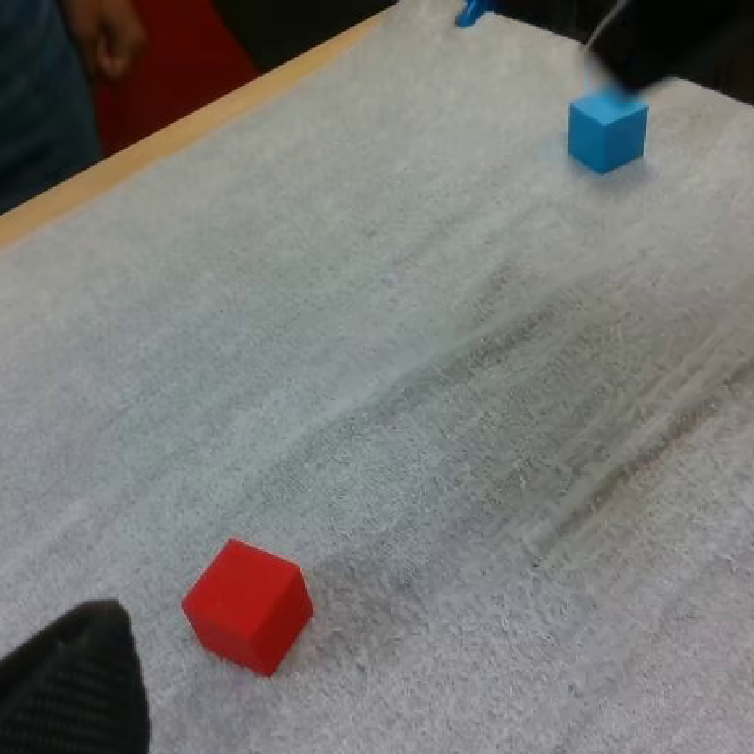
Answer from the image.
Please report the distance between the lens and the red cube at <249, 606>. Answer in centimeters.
43.6 cm.

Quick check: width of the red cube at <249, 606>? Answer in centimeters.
5.3 cm.

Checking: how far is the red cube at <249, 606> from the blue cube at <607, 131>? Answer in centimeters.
41.9 cm.

